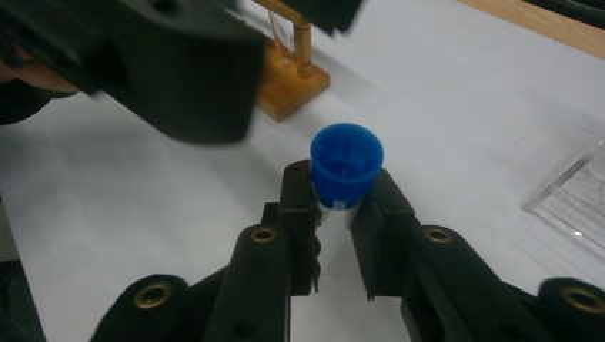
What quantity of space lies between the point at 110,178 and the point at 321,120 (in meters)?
0.18

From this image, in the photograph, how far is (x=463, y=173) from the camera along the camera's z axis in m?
0.24

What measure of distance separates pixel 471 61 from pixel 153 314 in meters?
0.35

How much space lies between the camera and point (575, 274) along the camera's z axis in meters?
0.19

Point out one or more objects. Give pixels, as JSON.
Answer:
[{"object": "tube", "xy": [346, 166]}]

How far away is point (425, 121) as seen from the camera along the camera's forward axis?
0.884ft

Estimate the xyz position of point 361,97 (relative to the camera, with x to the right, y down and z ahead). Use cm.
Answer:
(5.6, -6.8, 29.0)

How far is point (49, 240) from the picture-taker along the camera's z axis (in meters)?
0.22

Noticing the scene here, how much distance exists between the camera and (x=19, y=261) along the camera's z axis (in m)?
0.21

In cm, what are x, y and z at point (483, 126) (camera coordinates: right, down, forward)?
(15.5, -3.8, 26.5)

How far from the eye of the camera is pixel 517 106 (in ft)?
0.91

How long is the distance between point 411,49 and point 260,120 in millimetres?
183

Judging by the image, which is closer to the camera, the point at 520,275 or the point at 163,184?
the point at 520,275

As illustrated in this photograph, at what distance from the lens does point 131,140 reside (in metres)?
0.27

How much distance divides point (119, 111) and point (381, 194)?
29.4cm

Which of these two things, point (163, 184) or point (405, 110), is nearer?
point (163, 184)

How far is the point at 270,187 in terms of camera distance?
0.24m

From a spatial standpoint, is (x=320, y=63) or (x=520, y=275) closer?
(x=520, y=275)
